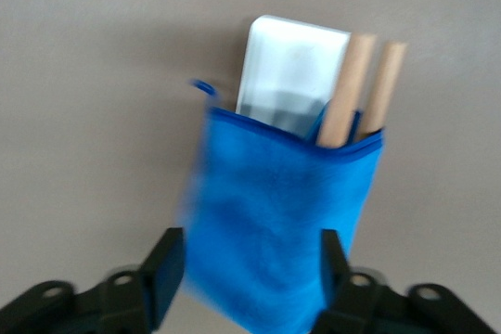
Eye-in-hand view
Q: lateral offset of the towel at (x=280, y=214) from the end effector's fingertips.
Answer: Right 1.4 centimetres
Starting from the current fingertip position, how should the arm move in the gripper frame to reach the rods at (x=350, y=84)?
A: left 5.4 centimetres / down 8.1 centimetres / forward 4.9 centimetres
B: right 5.4 centimetres / down 8.1 centimetres / forward 4.9 centimetres
C: right 5.4 centimetres / up 8.1 centimetres / forward 4.9 centimetres
D: left 5.4 centimetres / up 8.1 centimetres / forward 4.9 centimetres
Answer: C
How much more must the gripper move forward for its fingers to be level with the towel at (x=280, y=214)?
A: 3.6 centimetres
B: 5.4 centimetres
C: 7.9 centimetres
D: 11.7 centimetres
Answer: B
